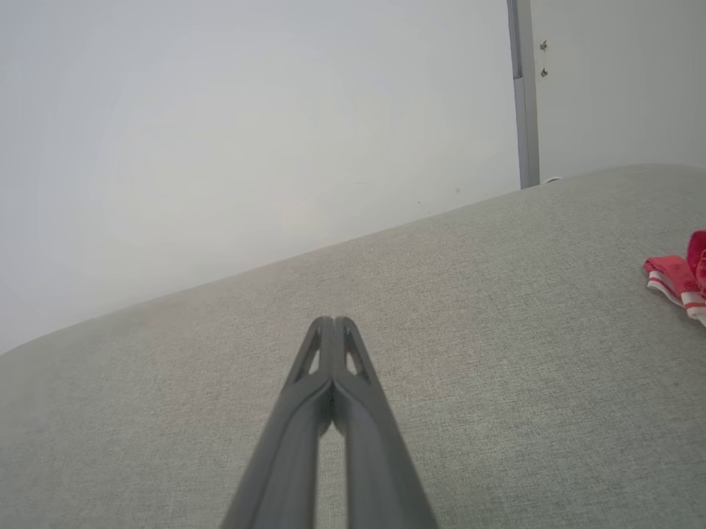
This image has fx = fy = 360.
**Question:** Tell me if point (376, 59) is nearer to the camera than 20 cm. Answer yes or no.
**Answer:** no

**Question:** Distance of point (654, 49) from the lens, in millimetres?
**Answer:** 546 mm

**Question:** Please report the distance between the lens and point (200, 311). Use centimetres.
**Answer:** 41 cm

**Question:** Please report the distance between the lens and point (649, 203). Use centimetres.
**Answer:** 35 cm

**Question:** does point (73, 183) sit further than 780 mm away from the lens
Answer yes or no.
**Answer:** no

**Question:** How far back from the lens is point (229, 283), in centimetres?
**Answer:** 46 cm

